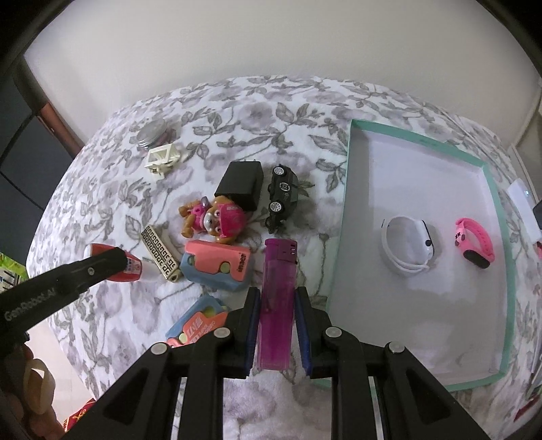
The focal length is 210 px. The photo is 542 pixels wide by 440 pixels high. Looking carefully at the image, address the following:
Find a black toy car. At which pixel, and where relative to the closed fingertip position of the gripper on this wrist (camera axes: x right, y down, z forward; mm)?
[283,196], offset (7, -75, 61)

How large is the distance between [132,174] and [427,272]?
45.0cm

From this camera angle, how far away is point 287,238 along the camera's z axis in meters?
0.203

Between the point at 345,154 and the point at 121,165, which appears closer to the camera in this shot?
the point at 345,154

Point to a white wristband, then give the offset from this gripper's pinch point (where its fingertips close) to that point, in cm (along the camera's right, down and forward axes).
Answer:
[406,250], offset (12.9, -2.4, 4.6)

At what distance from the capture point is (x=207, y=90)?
0.382 metres

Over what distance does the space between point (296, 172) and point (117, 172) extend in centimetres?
35.2

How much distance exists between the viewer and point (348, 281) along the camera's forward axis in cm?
17.5

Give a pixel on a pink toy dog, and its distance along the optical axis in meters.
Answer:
(216, 216), 0.190 meters

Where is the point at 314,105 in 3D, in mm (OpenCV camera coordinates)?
(65, -217, 286)

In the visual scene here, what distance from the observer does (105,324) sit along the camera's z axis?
188 millimetres

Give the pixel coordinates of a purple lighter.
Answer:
(279, 264)

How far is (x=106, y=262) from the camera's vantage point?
0.348 feet

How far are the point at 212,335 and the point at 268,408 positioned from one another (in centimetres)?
12.8

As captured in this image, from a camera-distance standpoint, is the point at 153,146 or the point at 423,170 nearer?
the point at 423,170

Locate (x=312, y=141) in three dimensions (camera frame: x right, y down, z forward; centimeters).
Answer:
(5.1, -12.9, 25.4)

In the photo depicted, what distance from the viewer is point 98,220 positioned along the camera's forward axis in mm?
267

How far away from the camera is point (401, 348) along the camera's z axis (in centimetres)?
6.1

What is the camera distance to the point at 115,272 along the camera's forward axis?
11.4 centimetres

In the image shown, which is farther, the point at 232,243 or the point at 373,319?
the point at 232,243

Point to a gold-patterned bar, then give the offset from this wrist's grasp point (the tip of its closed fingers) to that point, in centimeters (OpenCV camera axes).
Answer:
[159, 252], offset (-12.7, -2.1, 7.2)

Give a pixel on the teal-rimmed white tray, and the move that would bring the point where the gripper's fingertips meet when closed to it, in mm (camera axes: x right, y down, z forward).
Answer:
[342,237], offset (64, -38, 63)

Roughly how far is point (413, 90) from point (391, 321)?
0.457m
